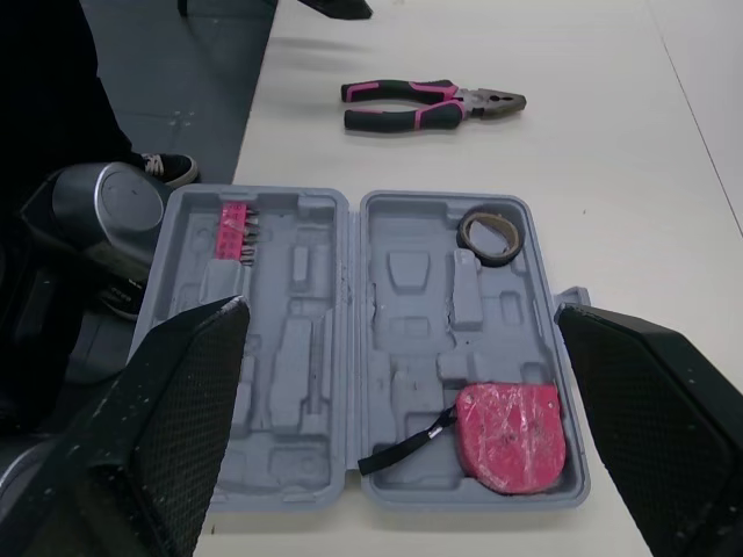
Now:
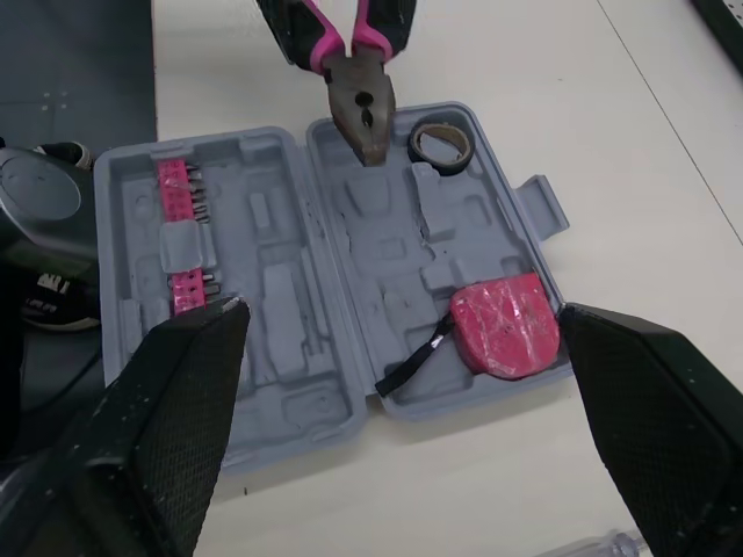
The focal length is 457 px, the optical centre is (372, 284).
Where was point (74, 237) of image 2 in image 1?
[147, 247]
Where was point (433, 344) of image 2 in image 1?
[430, 433]
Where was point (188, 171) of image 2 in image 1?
[247, 215]
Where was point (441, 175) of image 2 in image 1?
[483, 265]
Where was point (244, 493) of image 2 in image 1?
[211, 532]
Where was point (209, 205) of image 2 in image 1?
[257, 250]
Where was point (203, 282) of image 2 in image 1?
hidden
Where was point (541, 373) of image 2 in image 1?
[535, 495]
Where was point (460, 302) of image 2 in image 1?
[467, 397]
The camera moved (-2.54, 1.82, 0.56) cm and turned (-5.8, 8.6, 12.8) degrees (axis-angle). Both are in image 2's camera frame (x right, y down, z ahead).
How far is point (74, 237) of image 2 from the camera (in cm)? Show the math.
In image 1: (147, 247)
Lens distortion: small
Corrected for the turn = (147, 247) rotated by (5.8, -8.6, -12.8) degrees = (44, 259)
Parallax in x = 44 - 74 = -30 px
Pixels from centre = 44 - 372 = -328 px
Depth = (focal length * move right - pixels from centre * move ahead) / parallax = (457 * (-2.54) - (-328) * 0.56) / (-30) = (-1160.78 - (-183.68)) / (-30) = -977.1 / (-30) = 32.6 cm
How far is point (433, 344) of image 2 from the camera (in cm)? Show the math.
In image 1: (430, 433)
Lens distortion: small
Corrected for the turn = (430, 433) rotated by (5.8, -8.6, -12.8) degrees = (386, 374)
Parallax in x = 386 - 433 = -47 px
Pixels from centre = 386 - 372 = 14 px
Depth = (focal length * move right - pixels from centre * move ahead) / parallax = (457 * (-2.54) - 14 * 0.56) / (-47) = (-1160.78 - 7.84) / (-47) = -1168.62 / (-47) = 24.9 cm
